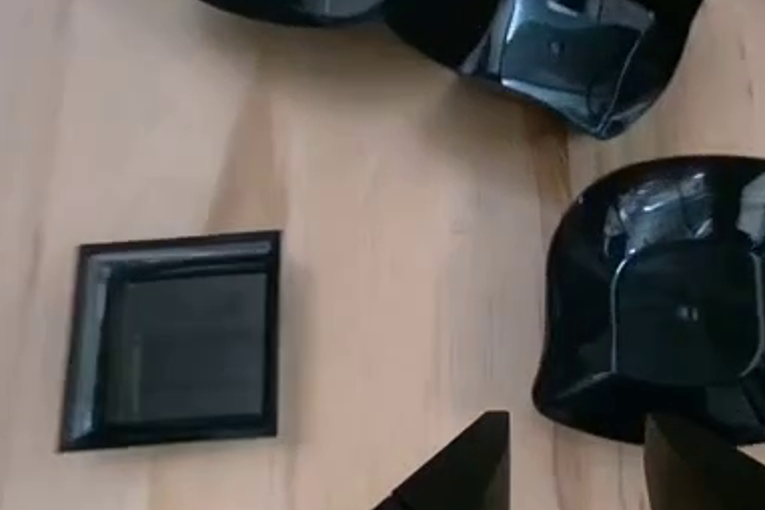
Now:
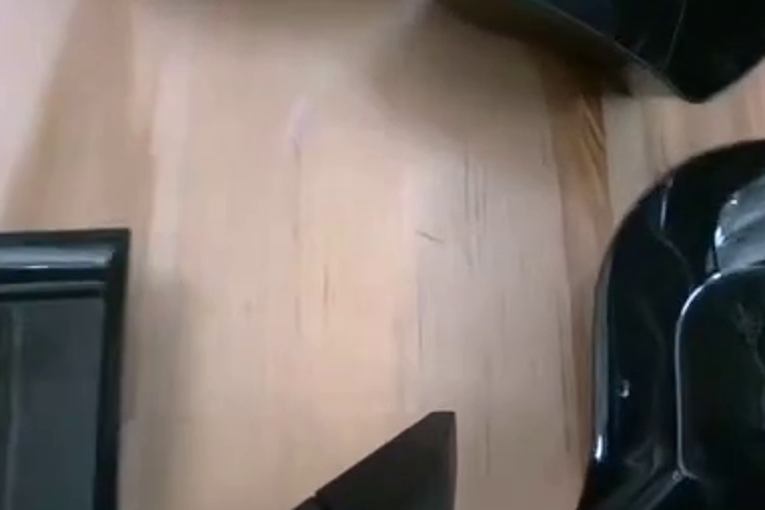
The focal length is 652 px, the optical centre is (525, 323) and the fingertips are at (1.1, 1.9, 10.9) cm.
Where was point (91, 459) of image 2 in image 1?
[261, 366]
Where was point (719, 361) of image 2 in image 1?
[643, 304]
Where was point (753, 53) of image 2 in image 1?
[647, 106]
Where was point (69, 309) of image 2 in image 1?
[246, 278]
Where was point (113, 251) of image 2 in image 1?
[270, 244]
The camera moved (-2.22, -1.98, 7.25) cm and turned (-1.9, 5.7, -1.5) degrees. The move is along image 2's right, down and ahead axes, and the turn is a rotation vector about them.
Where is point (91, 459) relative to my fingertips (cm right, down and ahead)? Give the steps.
In image 1: (261, 366)
Lens distortion: small
With the camera's turn undone = (261, 366) rotated by (1.9, -5.7, 1.5) degrees = (182, 338)
Disparity in y = 338 - 459 = -121 px
Pixels from centre = 338 - 323 = 15 px
Depth = (focal length * move down - pixels from centre * move ahead) / disparity = (652 * (-1.98) - 15 * 7.25) / (-121) = (-1290.96 - 108.75) / (-121) = -1399.71 / (-121) = 11.6 cm
Right of the camera = (x - centre x) * depth / focal length = (91 - 525) * 11.6 / 652 = -7.7 cm
Down from the camera = (y - centre y) * depth / focal length = (459 - 323) * 11.6 / 652 = 2.4 cm
From the fingertips = (right, down, depth) - fingertips = (-7.7, 2.4, 11.6) - (1.1, 1.9, 10.9) = (-8.8, 0.5, 0.7) cm
Would closing now pinch that exact spot? no
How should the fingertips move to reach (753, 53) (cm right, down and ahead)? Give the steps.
In image 1: (647, 106)
Lens distortion: small
With the camera's turn undone = (647, 106) rotated by (1.9, -5.7, 1.5) degrees = (588, 87)
Disparity in x = 588 - 753 = -165 px
Pixels from centre = 588 - 525 = 63 px
Depth = (focal length * move right - pixels from centre * move ahead) / disparity = (652 * (-2.22) - 63 * 7.25) / (-165) = (-1447.44 - 456.75) / (-165) = -1904.19 / (-165) = 11.5 cm
Right of the camera = (x - centre x) * depth / focal length = (753 - 525) * 11.5 / 652 = 4.0 cm
Down from the camera = (y - centre y) * depth / focal length = (53 - 323) * 11.5 / 652 = -4.8 cm
From the fingertips = (right, down, depth) - fingertips = (4.0, -4.8, 11.5) - (1.1, 1.9, 10.9) = (2.9, -6.7, 0.6) cm
Would closing now pinch that exact spot? no
